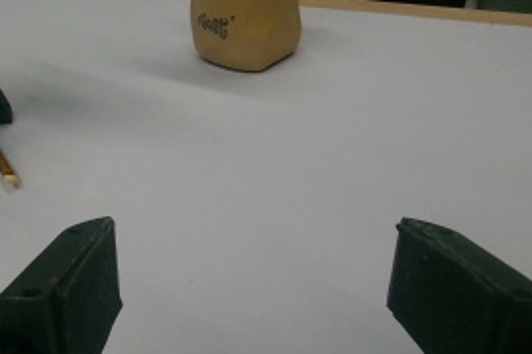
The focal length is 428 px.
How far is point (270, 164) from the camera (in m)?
0.234
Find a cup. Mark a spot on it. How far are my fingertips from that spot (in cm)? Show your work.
Where the fingertips would meet: pixel (254, 260), depth ≈ 11.2 cm
Cup: pixel (244, 32), depth ≈ 29.2 cm
Ahead = object depth - fingertip depth = 29.2 - 11.2 = 18.0 cm
Right of the fingertips ≈ 0.7 cm
Down from the fingertips ≈ -14.6 cm
Straight-line distance = √(ahead² + right² + down²) = √(18.0² + 0.7² + (-14.6)²) = 23.2 cm
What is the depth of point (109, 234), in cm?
9.7
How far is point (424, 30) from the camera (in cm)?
34.1
